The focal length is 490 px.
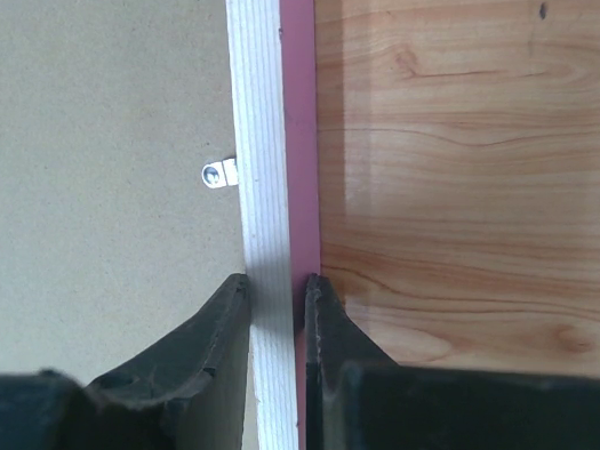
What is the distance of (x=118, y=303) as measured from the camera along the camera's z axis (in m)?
0.197

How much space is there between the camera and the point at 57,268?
20.7 cm

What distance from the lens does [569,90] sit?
11.3 centimetres

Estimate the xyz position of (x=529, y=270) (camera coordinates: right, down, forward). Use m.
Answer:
(0.060, 0.012, 0.128)

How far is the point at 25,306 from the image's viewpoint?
0.226 m

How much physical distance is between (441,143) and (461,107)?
0.033 ft

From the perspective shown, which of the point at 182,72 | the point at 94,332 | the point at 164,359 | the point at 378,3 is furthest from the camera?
the point at 94,332

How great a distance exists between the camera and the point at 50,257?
0.680 ft

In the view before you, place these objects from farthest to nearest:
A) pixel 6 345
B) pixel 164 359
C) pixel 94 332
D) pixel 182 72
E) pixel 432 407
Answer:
1. pixel 6 345
2. pixel 94 332
3. pixel 182 72
4. pixel 164 359
5. pixel 432 407

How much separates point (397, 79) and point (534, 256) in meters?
0.058

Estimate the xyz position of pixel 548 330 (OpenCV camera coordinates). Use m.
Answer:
(0.066, 0.028, 0.130)

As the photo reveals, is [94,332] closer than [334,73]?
No

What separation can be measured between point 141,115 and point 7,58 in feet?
0.225

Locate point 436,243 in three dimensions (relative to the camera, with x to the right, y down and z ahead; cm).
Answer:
(3.8, 0.5, 13.7)

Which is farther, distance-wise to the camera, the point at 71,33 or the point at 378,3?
the point at 71,33

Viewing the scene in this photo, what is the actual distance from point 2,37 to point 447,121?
0.553ft

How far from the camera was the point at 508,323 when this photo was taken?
0.134 metres

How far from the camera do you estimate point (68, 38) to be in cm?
17.0

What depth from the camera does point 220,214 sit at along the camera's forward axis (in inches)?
6.38

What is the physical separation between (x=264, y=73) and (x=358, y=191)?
0.042 meters

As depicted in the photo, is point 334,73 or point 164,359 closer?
point 164,359

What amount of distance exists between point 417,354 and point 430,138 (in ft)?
0.213

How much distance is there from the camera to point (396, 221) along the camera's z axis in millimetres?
140
